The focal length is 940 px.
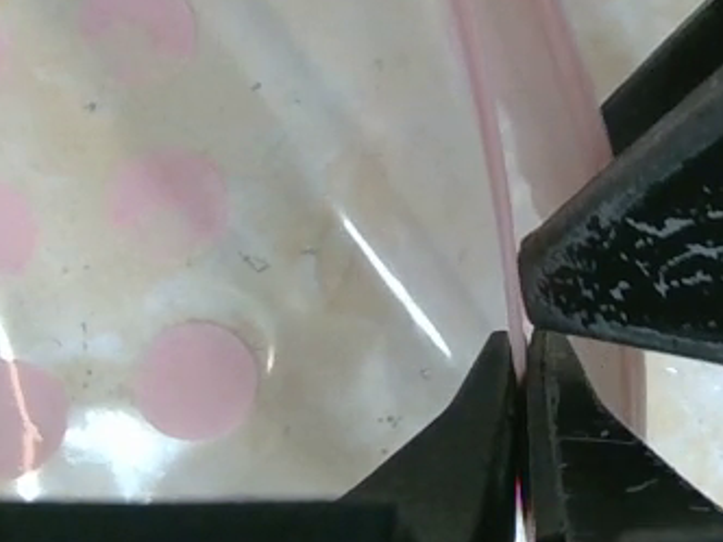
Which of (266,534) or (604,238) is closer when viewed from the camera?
(266,534)

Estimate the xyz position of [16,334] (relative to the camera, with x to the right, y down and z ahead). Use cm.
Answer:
(-7.3, 1.3, 22.0)

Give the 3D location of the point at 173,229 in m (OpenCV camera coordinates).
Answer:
(-0.041, -0.009, 0.220)

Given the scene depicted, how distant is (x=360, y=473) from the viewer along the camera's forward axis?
22.2 cm

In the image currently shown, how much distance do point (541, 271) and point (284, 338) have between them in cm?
11.3

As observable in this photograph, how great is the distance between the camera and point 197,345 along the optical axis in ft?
0.72

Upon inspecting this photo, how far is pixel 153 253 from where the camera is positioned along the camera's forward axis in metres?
0.22

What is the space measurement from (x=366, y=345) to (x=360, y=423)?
0.71 inches

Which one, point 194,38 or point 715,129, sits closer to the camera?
point 715,129

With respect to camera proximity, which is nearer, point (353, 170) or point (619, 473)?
point (619, 473)

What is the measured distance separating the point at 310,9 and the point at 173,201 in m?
0.05

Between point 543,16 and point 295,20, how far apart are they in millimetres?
59

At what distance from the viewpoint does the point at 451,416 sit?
106 mm

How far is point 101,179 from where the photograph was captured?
22.0 centimetres

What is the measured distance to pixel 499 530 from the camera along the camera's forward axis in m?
0.07

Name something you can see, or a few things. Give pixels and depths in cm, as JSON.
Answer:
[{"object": "zip-top bag", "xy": [5, 140], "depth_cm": 22.0}]

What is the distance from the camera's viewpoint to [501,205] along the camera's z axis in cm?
22.2

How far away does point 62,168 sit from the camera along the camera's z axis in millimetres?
220
